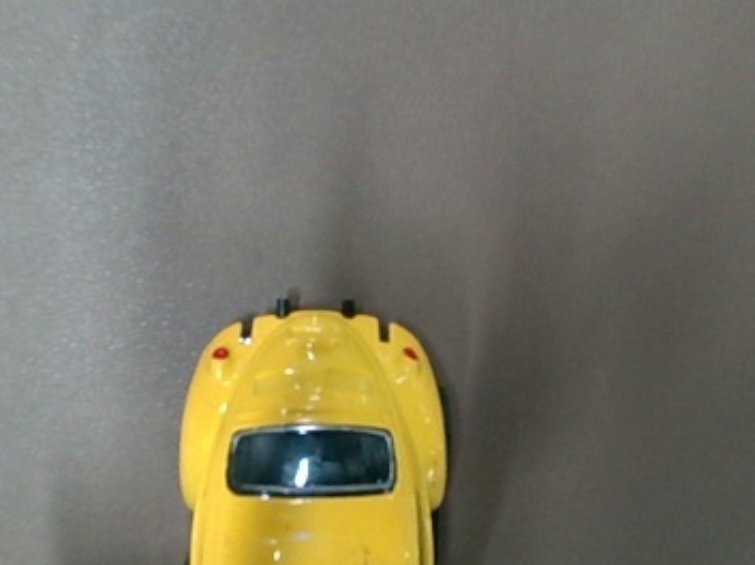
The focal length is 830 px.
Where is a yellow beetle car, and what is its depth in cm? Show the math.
Pixel: (313, 418)
Edge pixels: (191, 553), (433, 553)
Apparent size = 433 - 191 = 242 px
Actual size: about 3.9 cm
Depth = focal length * actual size / apparent size = 830 * 3.9 / 242 = 13.4 cm
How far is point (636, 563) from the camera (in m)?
0.166
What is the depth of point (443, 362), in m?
0.158
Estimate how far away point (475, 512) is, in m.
0.162
